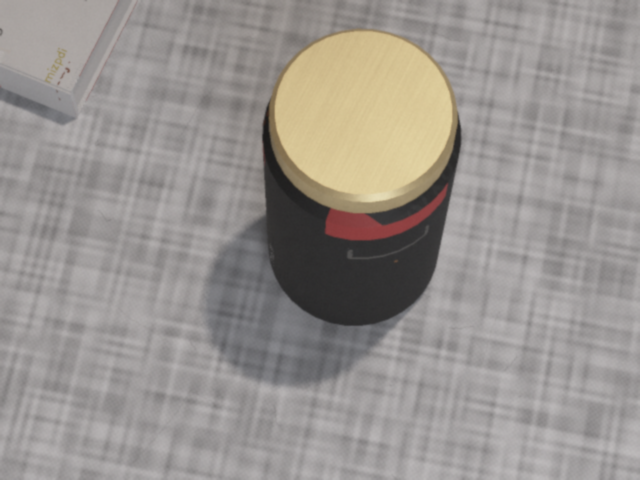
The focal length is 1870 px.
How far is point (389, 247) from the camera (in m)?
0.681
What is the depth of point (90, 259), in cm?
78.3
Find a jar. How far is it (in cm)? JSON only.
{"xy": [358, 174], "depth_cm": 64.1}
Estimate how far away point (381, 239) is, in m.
0.670
